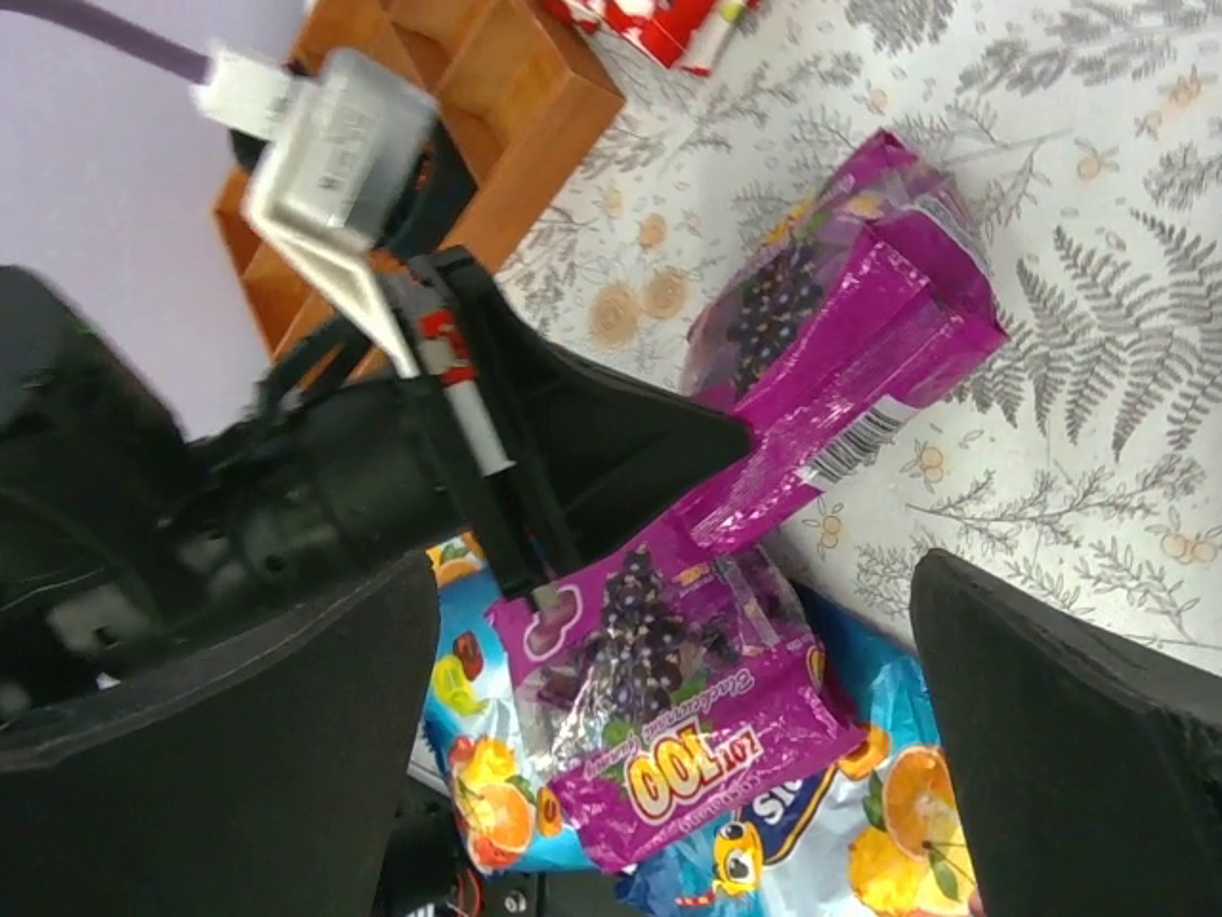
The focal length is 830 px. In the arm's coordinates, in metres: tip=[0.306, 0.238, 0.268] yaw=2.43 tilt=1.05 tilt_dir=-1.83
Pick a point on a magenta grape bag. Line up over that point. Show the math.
Magenta grape bag: at (846, 329)
Spot straight below the gripper: (1043, 517)
Offset right in the image: about -0.029 m
Offset up in the image: about 0.065 m
Image right, in the arm's axes = (cos(yaw), sin(yaw)) = (cos(2.43), sin(2.43)) = (-0.757, 0.653)
Image up, in the arm's axes = (-sin(yaw), cos(yaw)) = (-0.653, -0.757)
Move = offset right * image right + offset up * image up = -0.029 * (-0.757, 0.653) + 0.065 * (-0.653, -0.757) = (-0.020, -0.068) m
Target = tip + move = (0.306, 0.238) + (-0.020, -0.068) = (0.286, 0.170) m
Distance to move = sqrt((-0.020)^2 + (-0.068)^2) = 0.071 m
Lined up before the move (within 0.02 m)? 0.071 >= 0.02, so no
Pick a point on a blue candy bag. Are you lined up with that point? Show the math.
Blue candy bag: at (846, 845)
Spot straight below the gripper: (1043, 517)
Offset right in the image: about -0.075 m
Offset up in the image: about -0.148 m
Image right, in the arm's axes = (cos(yaw), sin(yaw)) = (cos(2.43), sin(2.43)) = (-0.757, 0.653)
Image up, in the arm's axes = (-sin(yaw), cos(yaw)) = (-0.653, -0.757)
Move = offset right * image right + offset up * image up = -0.075 * (-0.757, 0.653) + (-0.148) * (-0.653, -0.757) = (0.153, 0.063) m
Target = tip + move = (0.306, 0.238) + (0.153, 0.063) = (0.459, 0.301) m
Distance to move = sqrt(0.153^2 + 0.063^2) = 0.165 m
Lined up (within 0.02 m)? 0.165 >= 0.02, so no
